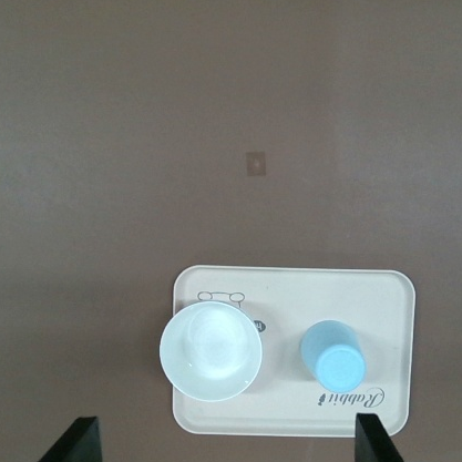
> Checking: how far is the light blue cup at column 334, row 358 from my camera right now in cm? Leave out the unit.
47.2
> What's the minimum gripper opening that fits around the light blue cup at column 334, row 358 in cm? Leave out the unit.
6.3
